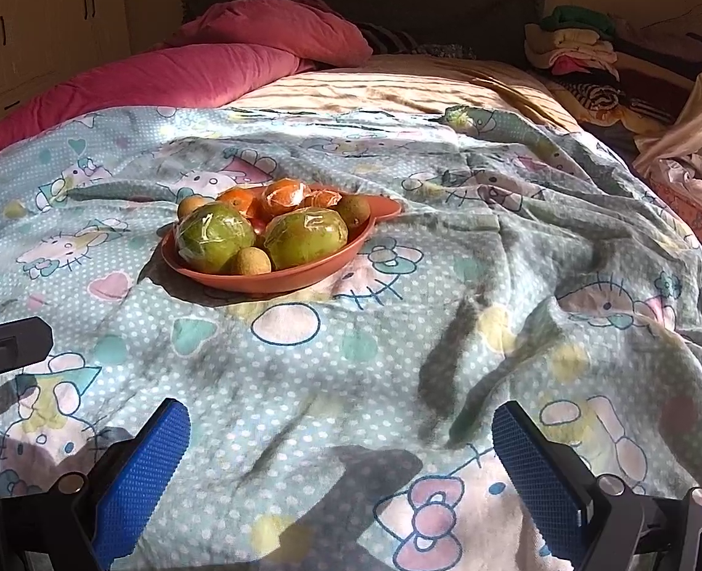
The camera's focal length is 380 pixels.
The actual distance between the point at <514, 0> and the point at <414, 459> is close to 2139mm.
The actual distance between the point at <410, 433> and the point at <54, 391> is close to 195mm.
The actual distance between the point at <173, 188> and the point at <60, 192> is close to 194mm.
How much farther the point at <514, 0> is than the point at <410, 433> from the camera: 1235mm.
